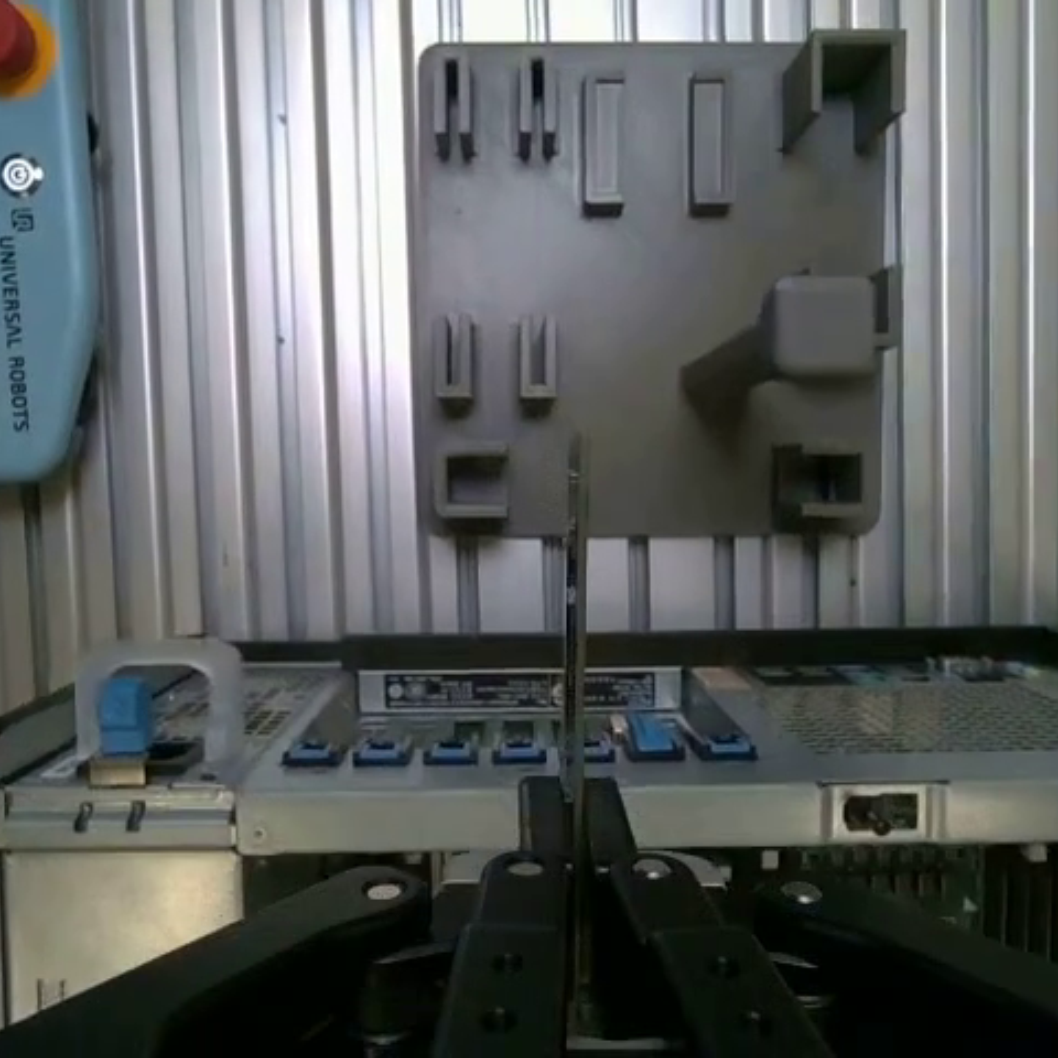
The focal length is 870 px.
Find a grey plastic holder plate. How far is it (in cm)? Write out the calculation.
Location: (585, 265)
Opposite edges: (656, 47), (656, 534)
Span in the image = 534 - 47 = 487 px
True span: about 21.5 cm
Distance from the camera = focal length * true span / span in the image = 870 * 21.5 / 487 = 38.4 cm
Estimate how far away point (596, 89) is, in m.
0.372
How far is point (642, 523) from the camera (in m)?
0.393
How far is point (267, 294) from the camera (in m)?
0.392
